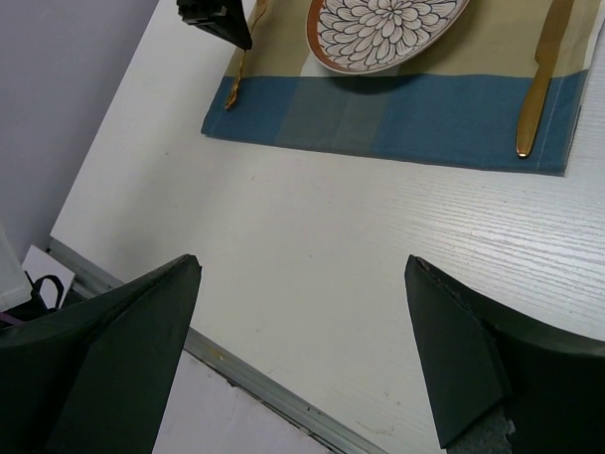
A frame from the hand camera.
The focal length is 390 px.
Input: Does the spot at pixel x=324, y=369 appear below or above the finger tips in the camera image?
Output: below
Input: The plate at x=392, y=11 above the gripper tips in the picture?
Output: yep
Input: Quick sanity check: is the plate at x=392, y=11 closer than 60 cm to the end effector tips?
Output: yep
